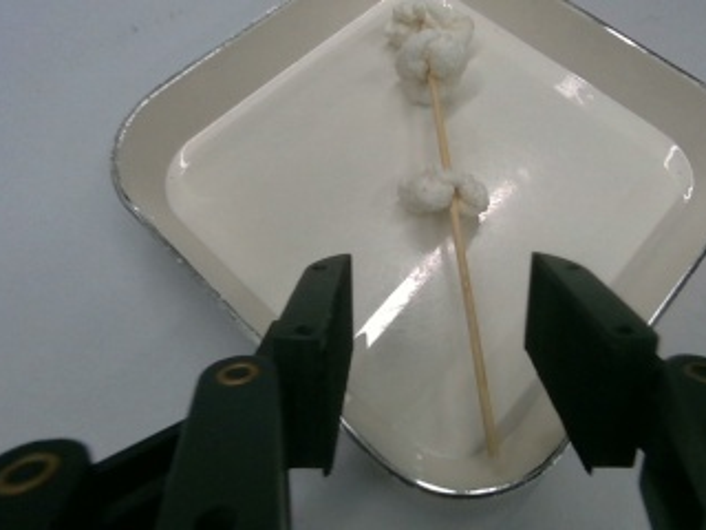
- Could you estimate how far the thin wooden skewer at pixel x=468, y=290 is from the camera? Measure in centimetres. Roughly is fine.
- I'd estimate 14 centimetres.
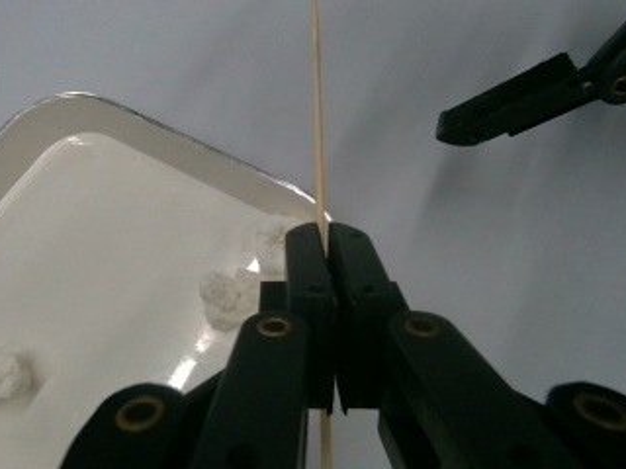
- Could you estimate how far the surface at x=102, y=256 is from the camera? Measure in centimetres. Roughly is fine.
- I'd estimate 16 centimetres.
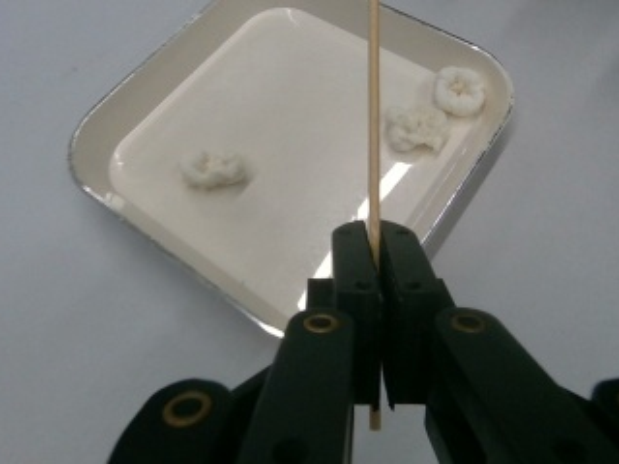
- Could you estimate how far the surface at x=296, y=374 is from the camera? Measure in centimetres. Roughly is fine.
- I'd estimate 6 centimetres.
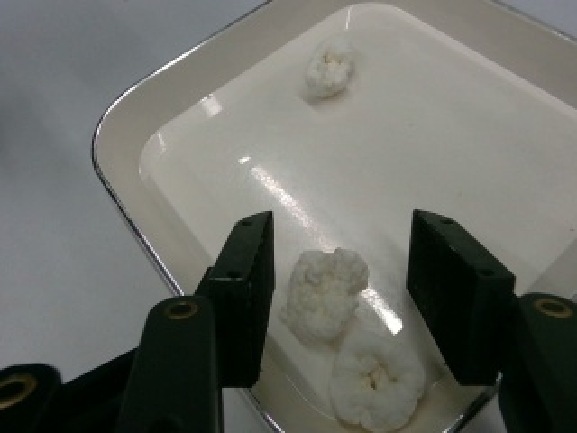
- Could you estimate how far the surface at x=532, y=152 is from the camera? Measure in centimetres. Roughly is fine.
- I'd estimate 13 centimetres.
